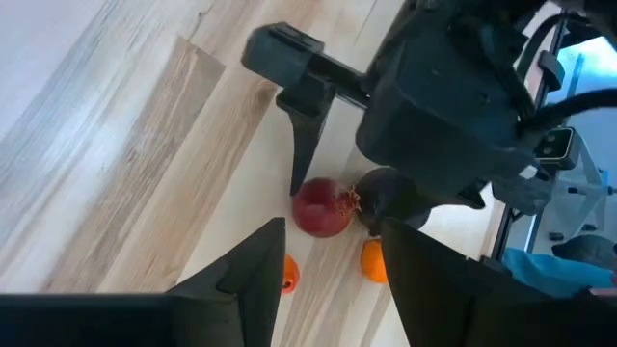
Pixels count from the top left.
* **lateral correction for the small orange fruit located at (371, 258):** right
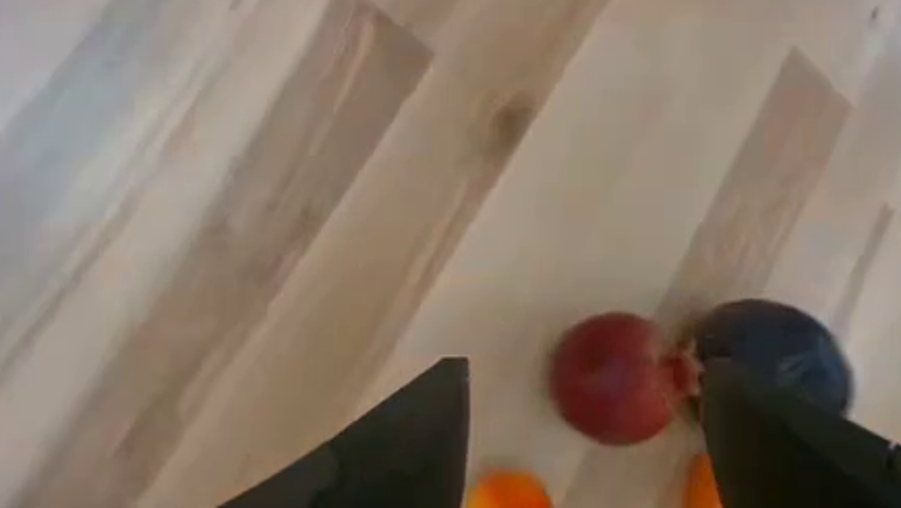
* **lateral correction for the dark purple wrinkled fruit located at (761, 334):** right
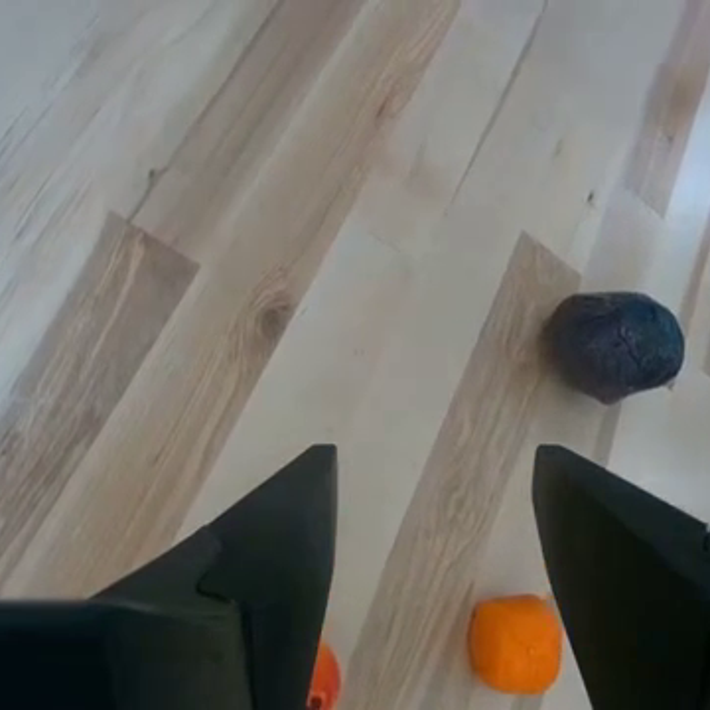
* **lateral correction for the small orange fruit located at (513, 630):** right
